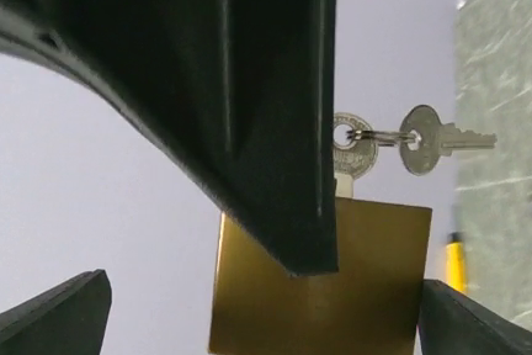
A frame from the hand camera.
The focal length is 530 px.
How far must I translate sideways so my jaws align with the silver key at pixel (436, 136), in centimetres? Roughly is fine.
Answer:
5 cm to the right
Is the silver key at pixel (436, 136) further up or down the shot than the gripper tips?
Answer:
up
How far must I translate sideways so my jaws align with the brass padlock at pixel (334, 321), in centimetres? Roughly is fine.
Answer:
2 cm to the right
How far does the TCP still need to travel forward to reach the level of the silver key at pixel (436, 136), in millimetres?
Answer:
32 mm
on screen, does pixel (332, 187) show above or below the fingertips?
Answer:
above
